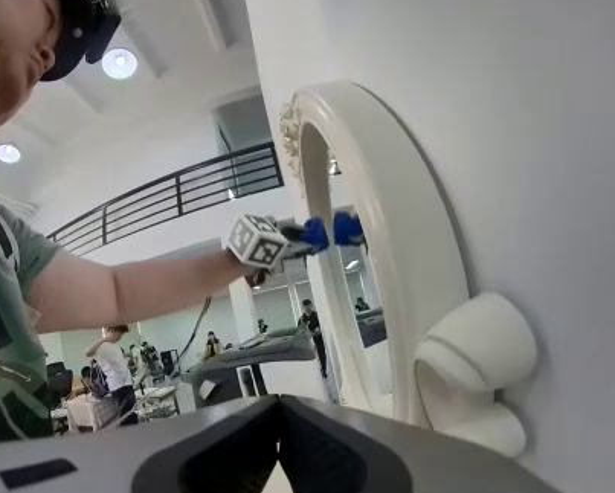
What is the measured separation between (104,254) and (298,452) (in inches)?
171.99

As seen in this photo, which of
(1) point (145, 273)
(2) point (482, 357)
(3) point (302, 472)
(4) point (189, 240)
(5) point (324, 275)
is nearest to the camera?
(3) point (302, 472)

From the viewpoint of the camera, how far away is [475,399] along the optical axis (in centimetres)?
9.8

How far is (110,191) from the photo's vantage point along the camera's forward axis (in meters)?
3.19

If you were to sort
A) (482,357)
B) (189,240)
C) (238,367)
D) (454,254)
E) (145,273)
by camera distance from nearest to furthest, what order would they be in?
(482,357)
(454,254)
(145,273)
(238,367)
(189,240)

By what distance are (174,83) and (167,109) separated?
54.7cm

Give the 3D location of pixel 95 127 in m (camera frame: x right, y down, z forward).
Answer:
(-3.976, -2.521, 3.240)

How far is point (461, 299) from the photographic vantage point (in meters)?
0.13

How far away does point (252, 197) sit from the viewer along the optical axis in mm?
3006

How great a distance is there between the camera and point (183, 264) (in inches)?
16.09

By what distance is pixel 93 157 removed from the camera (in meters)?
3.22

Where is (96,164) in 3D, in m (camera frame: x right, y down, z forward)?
(-3.789, -1.695, 3.213)

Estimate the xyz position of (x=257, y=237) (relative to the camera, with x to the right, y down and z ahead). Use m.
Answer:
(-0.085, -0.017, 0.389)

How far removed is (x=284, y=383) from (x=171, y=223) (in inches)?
114.77

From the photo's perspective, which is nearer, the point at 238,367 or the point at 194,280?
the point at 194,280

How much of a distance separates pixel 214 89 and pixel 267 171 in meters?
1.90

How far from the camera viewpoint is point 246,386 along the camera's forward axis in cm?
91.6

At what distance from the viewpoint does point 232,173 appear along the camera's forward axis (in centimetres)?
325.6

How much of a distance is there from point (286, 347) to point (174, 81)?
4.75m

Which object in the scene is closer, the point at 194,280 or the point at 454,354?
the point at 454,354

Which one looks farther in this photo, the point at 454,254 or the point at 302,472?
the point at 454,254

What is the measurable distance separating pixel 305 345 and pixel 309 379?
17.2 cm

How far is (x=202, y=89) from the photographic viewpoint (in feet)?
11.21
